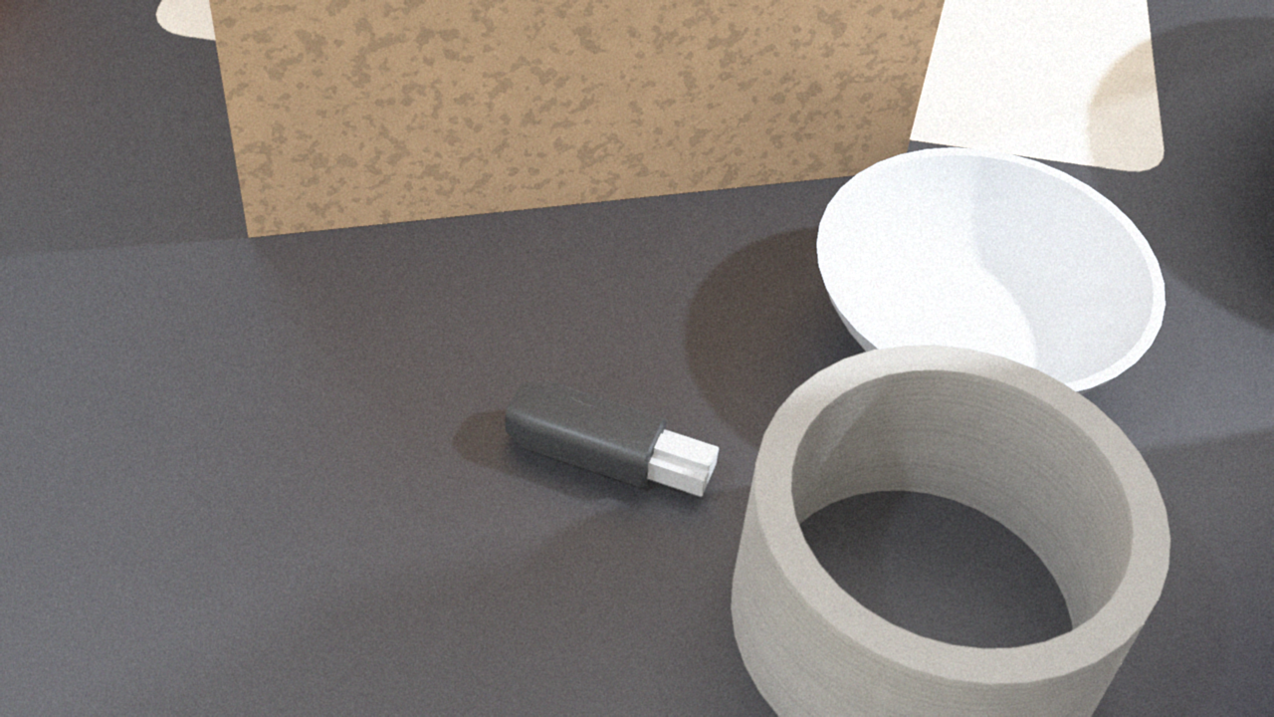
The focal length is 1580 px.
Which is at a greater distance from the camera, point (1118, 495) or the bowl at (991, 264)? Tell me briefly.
Probably the bowl at (991, 264).
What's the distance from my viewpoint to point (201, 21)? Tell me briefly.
That's 52.1 cm.
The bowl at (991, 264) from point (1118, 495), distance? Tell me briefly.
Roughly 12.0 cm.
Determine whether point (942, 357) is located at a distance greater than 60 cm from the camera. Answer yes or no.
No.
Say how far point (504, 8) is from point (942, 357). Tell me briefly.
Straight line: 14.6 cm.
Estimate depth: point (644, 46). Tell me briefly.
Close to 43.6 cm.
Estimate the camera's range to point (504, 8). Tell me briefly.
Somewhere near 41.7 cm.
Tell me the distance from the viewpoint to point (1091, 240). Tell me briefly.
The depth is 45.2 cm.
